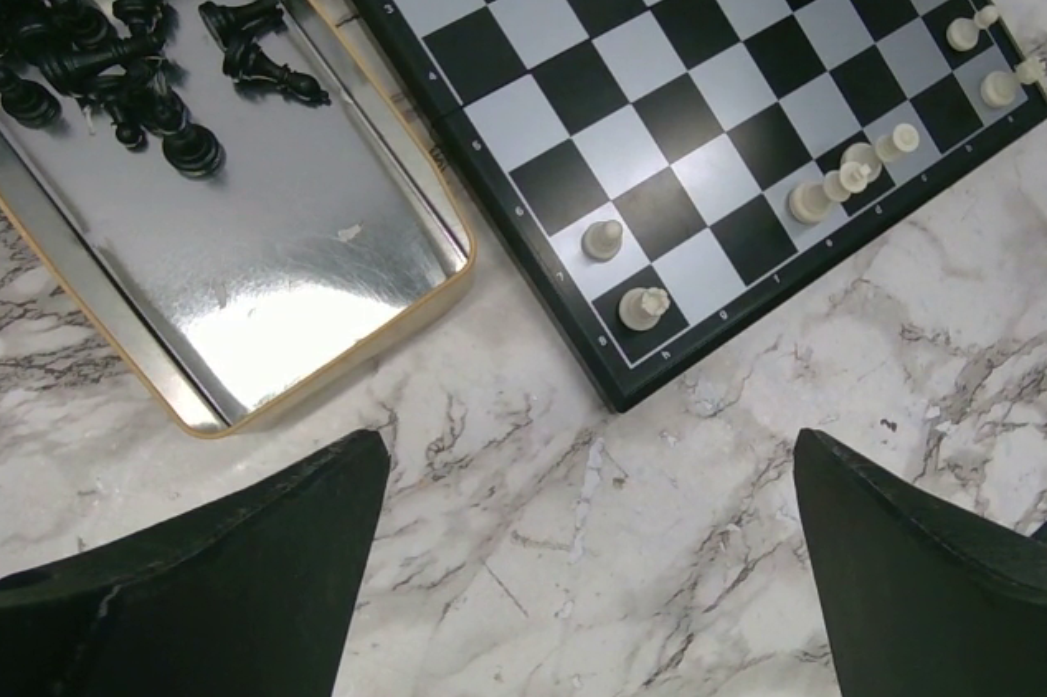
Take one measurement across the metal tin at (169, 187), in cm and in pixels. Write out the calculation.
Physical size ≈ 13.8 cm
Opposite edges: (56, 273), (350, 51)
Apparent size = √((350 - 56)² + (273 - 51)²) = 368 px
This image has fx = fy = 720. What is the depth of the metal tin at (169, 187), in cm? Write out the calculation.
Depth = focal length · physical size / apparent size = 720 · 13.8 / 368 = 27.0 cm
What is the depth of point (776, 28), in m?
0.330
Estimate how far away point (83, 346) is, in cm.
26.6
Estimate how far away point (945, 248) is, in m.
0.364
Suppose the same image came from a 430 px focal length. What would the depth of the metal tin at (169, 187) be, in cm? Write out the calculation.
Depth = focal length · physical size / apparent size = 430 · 13.8 / 368 = 16.1 cm
